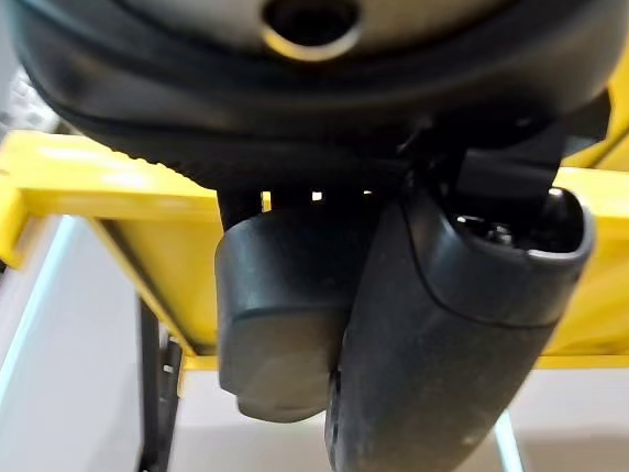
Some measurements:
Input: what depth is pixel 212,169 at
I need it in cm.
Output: 7.2 cm
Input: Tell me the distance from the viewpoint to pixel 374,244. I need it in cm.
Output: 7.5 cm
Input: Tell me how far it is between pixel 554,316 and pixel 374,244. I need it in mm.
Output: 36 mm
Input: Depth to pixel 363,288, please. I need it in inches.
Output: 3.0 in
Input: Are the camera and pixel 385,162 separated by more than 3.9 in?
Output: No
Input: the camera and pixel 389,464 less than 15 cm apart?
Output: Yes
